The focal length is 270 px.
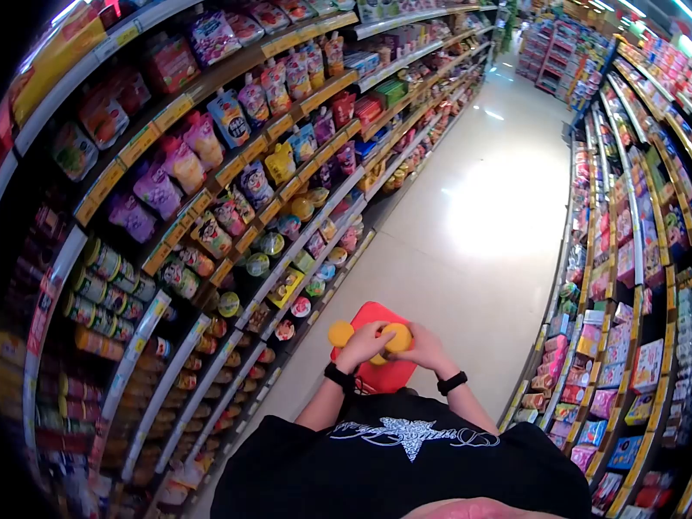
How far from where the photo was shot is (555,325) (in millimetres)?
1135

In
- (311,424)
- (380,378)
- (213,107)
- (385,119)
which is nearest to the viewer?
(311,424)

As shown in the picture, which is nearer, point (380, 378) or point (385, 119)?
point (380, 378)

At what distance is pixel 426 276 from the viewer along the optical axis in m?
2.055

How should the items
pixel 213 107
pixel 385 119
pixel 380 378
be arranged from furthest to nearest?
pixel 385 119, pixel 380 378, pixel 213 107

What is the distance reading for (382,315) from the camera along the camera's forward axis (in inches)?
37.51

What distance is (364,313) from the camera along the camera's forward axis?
38.79 inches

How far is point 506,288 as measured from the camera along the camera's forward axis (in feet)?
5.207

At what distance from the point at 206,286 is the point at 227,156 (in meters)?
0.366

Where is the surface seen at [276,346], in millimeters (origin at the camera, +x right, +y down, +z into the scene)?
(-366, 447, 1292)

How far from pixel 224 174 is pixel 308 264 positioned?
697 mm

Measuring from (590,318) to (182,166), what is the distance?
174.1cm

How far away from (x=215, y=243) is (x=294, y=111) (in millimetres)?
425

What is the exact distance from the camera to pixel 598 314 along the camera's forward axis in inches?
34.72

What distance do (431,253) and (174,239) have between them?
197.5cm

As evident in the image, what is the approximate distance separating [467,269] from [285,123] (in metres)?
1.721

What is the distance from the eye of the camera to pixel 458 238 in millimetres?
2254

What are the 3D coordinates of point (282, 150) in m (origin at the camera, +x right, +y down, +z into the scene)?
(-0.196, -0.323, 0.731)

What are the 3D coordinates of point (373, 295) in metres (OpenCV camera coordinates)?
(0.219, 0.290, 2.136)

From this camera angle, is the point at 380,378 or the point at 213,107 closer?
the point at 213,107

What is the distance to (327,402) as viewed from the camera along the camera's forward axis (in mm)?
397

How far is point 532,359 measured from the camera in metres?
1.162
